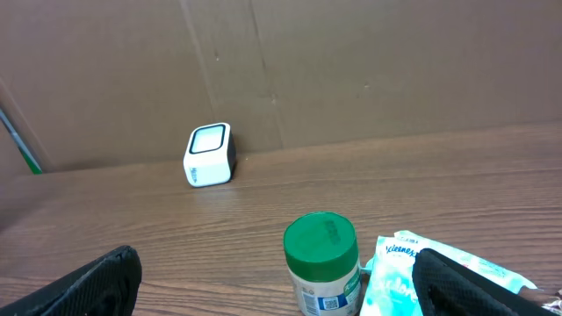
Q1. Is the packet less than 4.2 in away from the gripper tips or not?
A1. No

Q2. Left or right of the gripper: the green-lidded jar?
A2. Right

Q3. How far is the green-lidded jar beyond where the jaws currently end, along the gripper axis? Roughly is fine.
A3. Around 4 in

